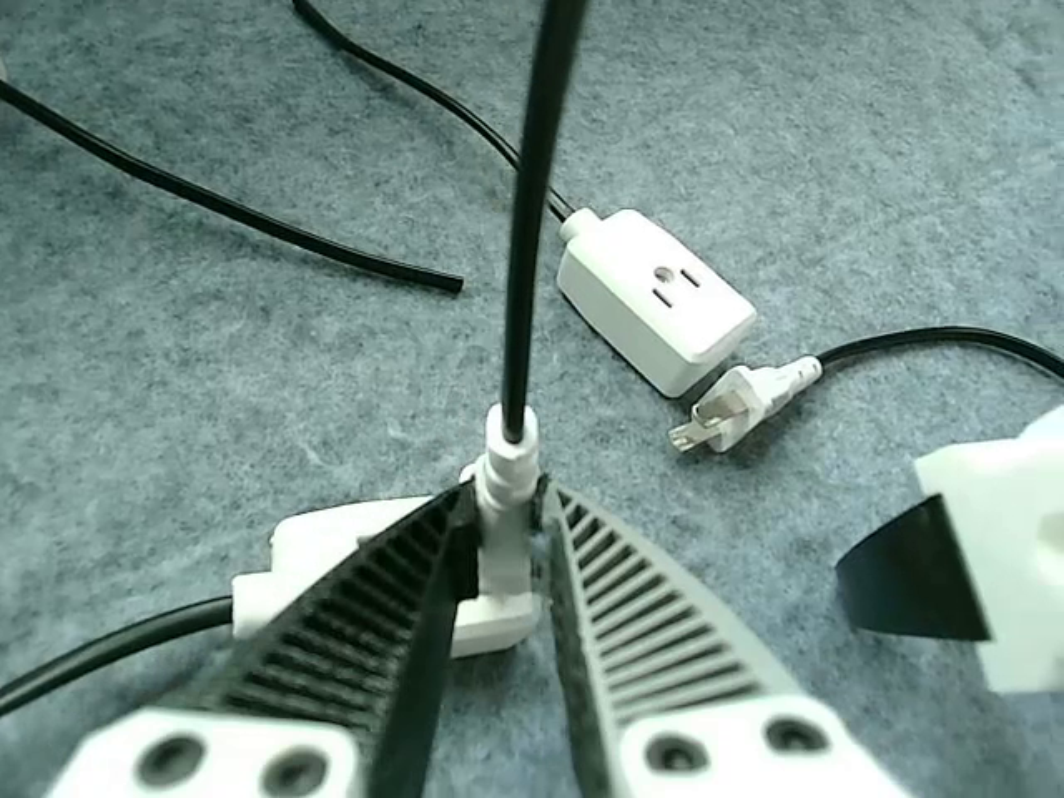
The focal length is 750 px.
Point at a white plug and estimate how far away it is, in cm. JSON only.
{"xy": [662, 308], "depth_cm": 19.3}
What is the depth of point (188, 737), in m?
0.073
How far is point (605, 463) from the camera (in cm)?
18.9
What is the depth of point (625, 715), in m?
0.081
